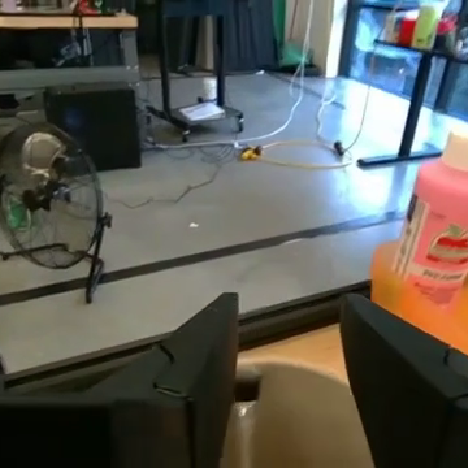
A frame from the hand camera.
up/down in my cam frame to face the beige cup
Use a full sentence. In the gripper's camera frame, the direction toward the beige cup is down.
what is distance of the pink bottle to the camera
Use a full sentence. Looking through the camera, the pink bottle is about 264 millimetres away.
Is the pink bottle located on the left relative to the gripper in this image? no
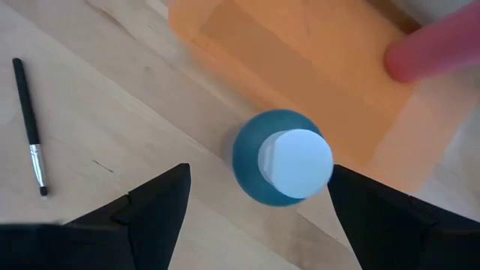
up/down in my cam frame to face the white cap @ (x=295, y=163)
Use a full sentence. In the gripper's camera frame, the direction toward the white cap @ (x=295, y=163) is up.
what is distance of the white cap @ (x=295, y=163) to the camera
Use a full sentence. Looking through the camera, the white cap @ (x=295, y=163) is about 94 millimetres away.
Is the orange tray @ (x=301, y=67) located on the left relative to the gripper in this image? no
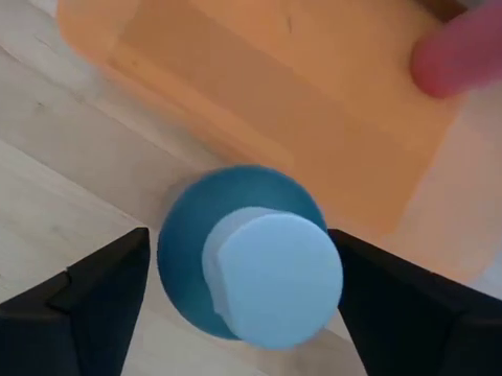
up/down in my cam frame to face the orange tray @ (x=294, y=95)
Use a full sentence. In the gripper's camera frame, the direction toward the orange tray @ (x=294, y=95) is up.
what is distance of the orange tray @ (x=294, y=95) to the camera
Use a full sentence. Looking through the camera, the orange tray @ (x=294, y=95) is about 236 millimetres away.
Is the orange tray @ (x=294, y=95) located on the left relative to the gripper in this image? no
